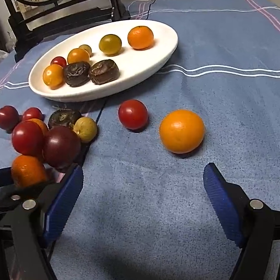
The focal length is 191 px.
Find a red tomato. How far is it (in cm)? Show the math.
Pixel: (132, 114)
Endpoints: (130, 99), (136, 131)
Apparent size = sqrt((136 - 130)^2 + (131 - 99)^2) = 33 px
Actual size: about 3.2 cm
Distance = focal length * actual size / apparent size = 191 * 3.2 / 33 = 18.5 cm
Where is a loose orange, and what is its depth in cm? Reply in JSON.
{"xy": [181, 131], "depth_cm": 14.8}
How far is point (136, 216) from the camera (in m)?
0.134
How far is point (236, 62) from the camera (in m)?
0.245
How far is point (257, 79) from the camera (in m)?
0.213
